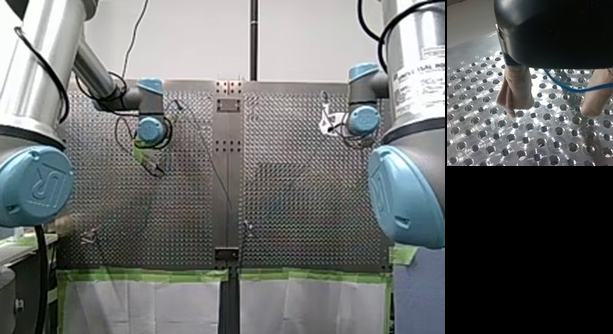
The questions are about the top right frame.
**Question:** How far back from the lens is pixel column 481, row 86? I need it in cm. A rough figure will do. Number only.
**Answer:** 25

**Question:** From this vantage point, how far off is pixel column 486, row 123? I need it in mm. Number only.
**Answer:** 208

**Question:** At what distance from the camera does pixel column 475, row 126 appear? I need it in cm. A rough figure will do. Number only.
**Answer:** 21

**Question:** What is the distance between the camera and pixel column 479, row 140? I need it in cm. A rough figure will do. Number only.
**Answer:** 19

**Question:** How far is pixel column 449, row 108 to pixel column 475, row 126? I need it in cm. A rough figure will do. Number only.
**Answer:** 4

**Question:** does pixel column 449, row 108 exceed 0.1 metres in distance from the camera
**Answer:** Yes

